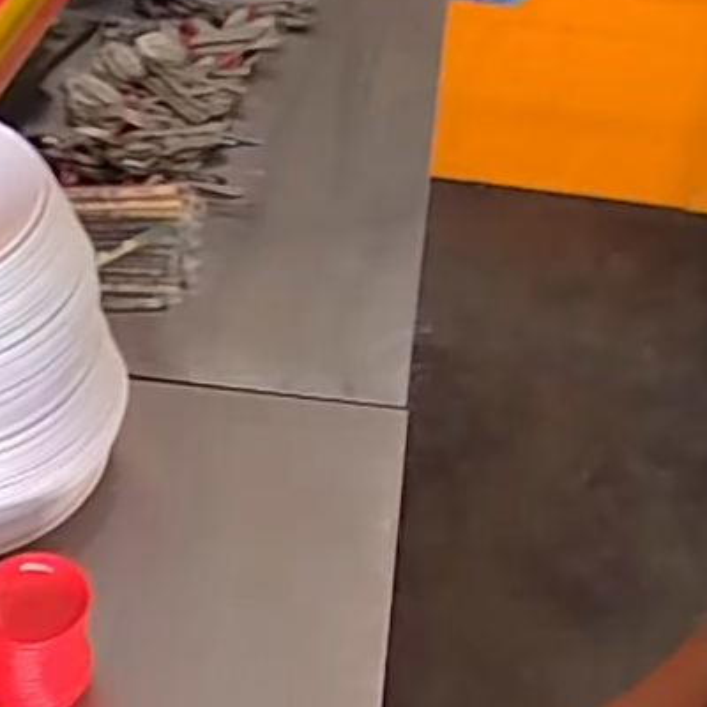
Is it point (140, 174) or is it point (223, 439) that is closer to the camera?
point (223, 439)

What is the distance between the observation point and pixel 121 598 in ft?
2.86

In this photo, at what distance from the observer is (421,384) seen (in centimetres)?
220.0

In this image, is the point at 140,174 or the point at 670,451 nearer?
the point at 140,174

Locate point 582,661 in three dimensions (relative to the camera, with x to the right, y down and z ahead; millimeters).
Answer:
(358, 482, 1690)

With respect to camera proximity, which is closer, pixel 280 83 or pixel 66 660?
pixel 66 660

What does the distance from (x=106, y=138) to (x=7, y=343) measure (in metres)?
0.60

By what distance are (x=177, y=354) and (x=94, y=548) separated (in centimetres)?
24.3

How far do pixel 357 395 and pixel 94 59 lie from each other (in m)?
0.65

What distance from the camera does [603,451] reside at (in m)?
2.18

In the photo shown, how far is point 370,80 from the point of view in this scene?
1.58m

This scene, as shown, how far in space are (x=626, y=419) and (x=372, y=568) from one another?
4.759 feet

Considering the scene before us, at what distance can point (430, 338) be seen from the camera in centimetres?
236.1

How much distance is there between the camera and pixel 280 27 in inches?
60.55

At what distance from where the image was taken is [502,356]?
8.056 feet

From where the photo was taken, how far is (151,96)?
1344mm

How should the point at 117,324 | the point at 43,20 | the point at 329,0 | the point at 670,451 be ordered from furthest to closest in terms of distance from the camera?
the point at 670,451
the point at 329,0
the point at 43,20
the point at 117,324

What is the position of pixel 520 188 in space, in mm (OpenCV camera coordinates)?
(448, -444, 2883)

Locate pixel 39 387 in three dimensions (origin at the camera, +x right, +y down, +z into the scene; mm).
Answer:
(-213, 23, 740)

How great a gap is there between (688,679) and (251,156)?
3.239 ft

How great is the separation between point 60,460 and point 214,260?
1.361 ft

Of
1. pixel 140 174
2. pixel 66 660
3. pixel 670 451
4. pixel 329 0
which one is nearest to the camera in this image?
pixel 66 660

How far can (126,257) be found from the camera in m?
1.10
